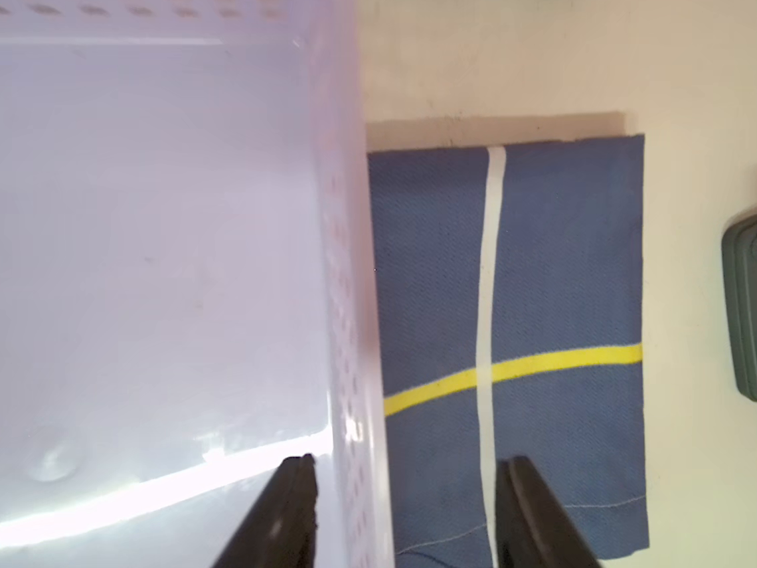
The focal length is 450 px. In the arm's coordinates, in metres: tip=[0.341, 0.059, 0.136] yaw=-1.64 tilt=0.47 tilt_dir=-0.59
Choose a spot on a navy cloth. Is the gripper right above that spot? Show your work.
Navy cloth: at (558, 281)
Where the gripper would land: (362, 330)
Error right in the picture ≈ 0.093 m
Error up in the picture ≈ 0.020 m
Picture right, in the arm's axes = (cos(yaw), sin(yaw)) = (cos(-1.64), sin(-1.64)) = (-0.069, -0.998)
Picture up, in the arm's axes = (-sin(yaw), cos(yaw)) = (0.998, -0.069)
Move = error right × picture right + error up × picture up = 0.093 × (-0.069, -0.998) + 0.020 × (0.998, -0.069) = (0.014, -0.094) m
New position = tip + move = (0.341, 0.059) + (0.014, -0.094) = (0.355, -0.035) m
Length of the move = √(0.014² + (-0.094)²) = 0.095 m
Lined up (within 0.02 m)? 0.095 ≥ 0.02, so no
